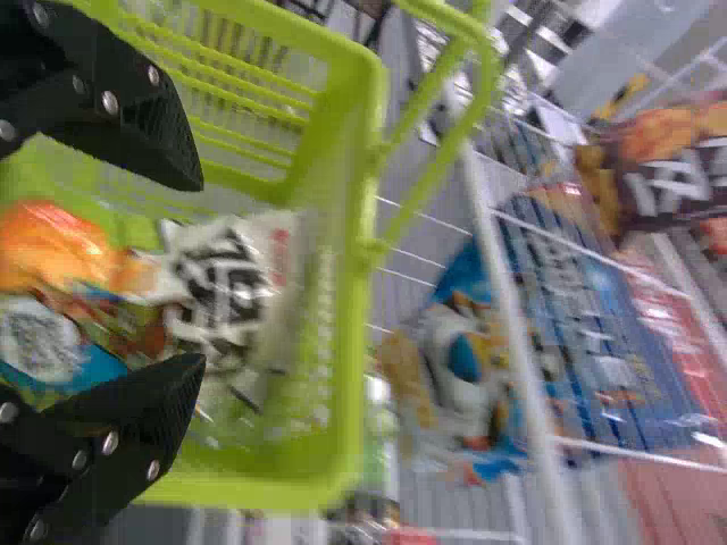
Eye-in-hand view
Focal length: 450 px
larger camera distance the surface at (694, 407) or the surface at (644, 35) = the surface at (644, 35)
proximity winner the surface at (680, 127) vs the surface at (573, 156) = the surface at (680, 127)
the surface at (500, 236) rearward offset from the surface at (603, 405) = 11 cm
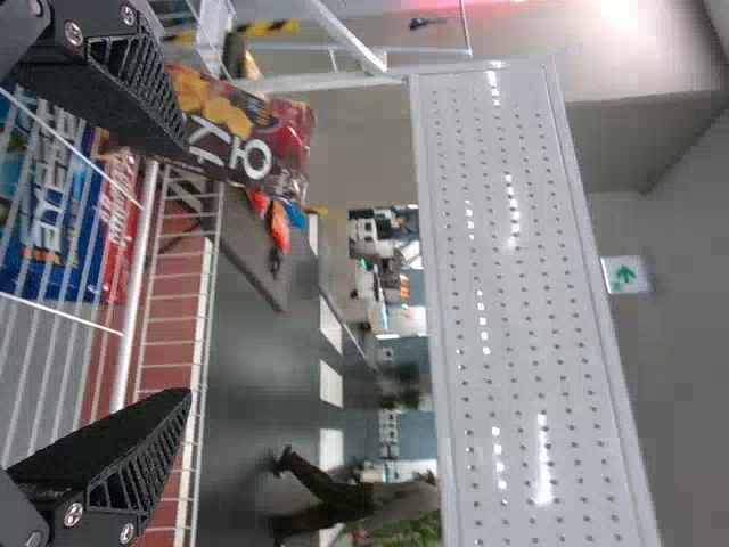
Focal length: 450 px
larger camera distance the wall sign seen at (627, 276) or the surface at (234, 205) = the wall sign seen at (627, 276)
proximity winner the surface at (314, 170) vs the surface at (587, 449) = the surface at (587, 449)
